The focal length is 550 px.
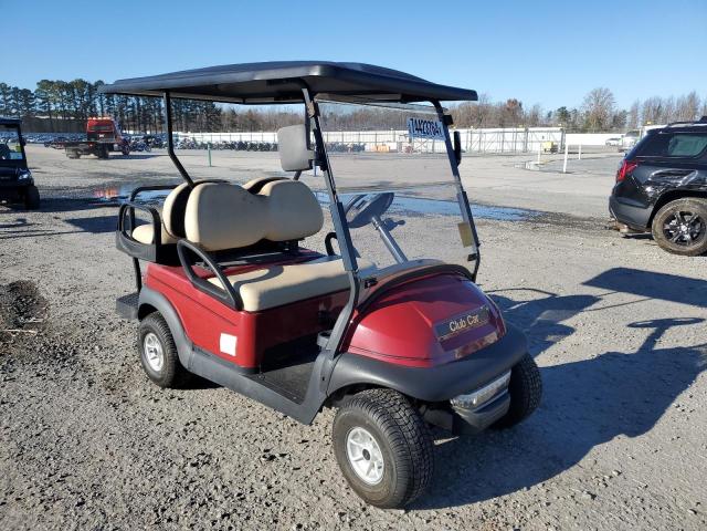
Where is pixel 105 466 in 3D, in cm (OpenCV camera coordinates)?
(-118, 96, 260)

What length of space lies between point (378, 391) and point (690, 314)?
3636 millimetres

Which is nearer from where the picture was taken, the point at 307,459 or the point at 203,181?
the point at 307,459

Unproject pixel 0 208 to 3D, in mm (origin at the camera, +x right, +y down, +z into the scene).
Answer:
(-7121, -1148, 11008)

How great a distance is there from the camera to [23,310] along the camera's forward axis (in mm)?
4730

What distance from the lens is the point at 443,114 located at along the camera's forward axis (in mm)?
3061

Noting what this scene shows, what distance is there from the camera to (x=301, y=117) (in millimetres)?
3578

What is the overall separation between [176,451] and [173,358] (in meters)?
0.65

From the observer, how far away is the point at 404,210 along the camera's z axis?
2947mm

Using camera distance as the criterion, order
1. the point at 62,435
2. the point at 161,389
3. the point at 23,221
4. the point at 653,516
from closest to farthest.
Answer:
1. the point at 653,516
2. the point at 62,435
3. the point at 161,389
4. the point at 23,221

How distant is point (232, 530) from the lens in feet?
7.20

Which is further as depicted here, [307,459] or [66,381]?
[66,381]

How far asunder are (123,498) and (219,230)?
1571 millimetres

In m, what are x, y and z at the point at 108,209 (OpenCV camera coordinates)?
(-4.87, -1.11, 10.87)

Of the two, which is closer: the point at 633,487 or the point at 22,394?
the point at 633,487

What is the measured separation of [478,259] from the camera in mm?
3100

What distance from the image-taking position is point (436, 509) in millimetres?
2318

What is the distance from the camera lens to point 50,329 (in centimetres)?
430

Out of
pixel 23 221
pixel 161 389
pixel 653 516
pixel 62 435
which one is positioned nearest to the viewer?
pixel 653 516

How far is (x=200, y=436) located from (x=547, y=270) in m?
4.47

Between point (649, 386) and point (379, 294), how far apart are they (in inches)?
80.9

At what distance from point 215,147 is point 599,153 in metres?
33.6

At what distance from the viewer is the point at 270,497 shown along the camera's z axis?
7.87 ft
